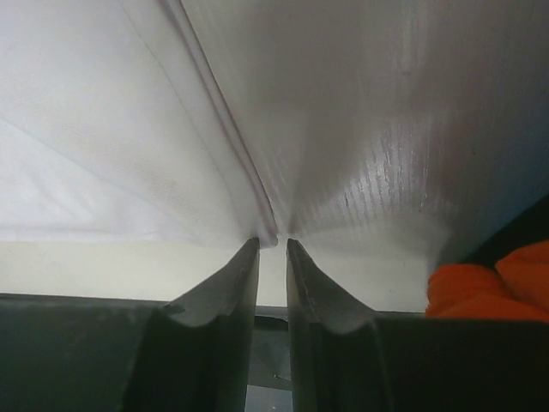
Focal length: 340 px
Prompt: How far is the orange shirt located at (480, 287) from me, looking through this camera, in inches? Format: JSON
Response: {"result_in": 3.9}

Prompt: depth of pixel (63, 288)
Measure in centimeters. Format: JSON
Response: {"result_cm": 26.4}

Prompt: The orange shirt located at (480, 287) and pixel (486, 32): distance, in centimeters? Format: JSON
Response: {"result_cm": 6.9}

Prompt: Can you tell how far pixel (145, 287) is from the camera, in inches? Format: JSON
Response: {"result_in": 8.9}

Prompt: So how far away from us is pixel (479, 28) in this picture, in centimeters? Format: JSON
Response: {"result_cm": 7.3}

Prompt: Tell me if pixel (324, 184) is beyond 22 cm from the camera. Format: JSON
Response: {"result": false}

